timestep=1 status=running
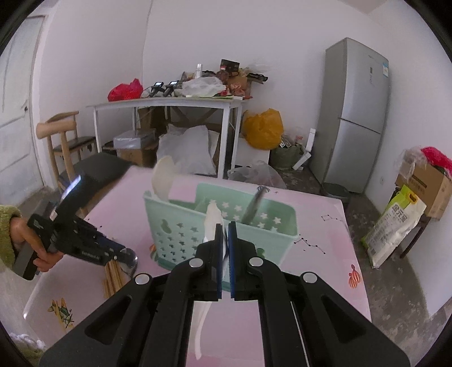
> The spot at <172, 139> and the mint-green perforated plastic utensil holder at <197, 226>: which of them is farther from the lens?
The spot at <172, 139>
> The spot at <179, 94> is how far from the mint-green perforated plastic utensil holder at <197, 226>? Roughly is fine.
About 112 centimeters
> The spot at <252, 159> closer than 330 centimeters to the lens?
Yes
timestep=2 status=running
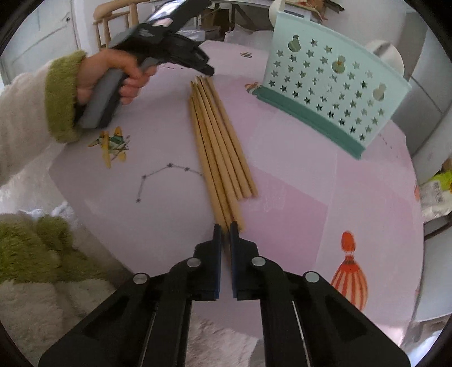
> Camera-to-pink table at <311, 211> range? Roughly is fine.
About 14 centimeters
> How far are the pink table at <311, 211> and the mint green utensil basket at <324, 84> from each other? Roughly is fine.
About 15 centimeters
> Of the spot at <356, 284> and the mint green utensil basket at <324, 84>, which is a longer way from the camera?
The mint green utensil basket at <324, 84>
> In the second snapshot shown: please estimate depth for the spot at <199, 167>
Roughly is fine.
About 16 centimeters
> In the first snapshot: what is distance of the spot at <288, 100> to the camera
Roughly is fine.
About 178 centimeters
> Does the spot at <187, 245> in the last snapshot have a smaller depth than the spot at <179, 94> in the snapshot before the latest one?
Yes
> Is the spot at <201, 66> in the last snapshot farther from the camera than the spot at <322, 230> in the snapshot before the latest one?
No
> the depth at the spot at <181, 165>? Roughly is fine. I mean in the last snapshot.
About 16 centimeters
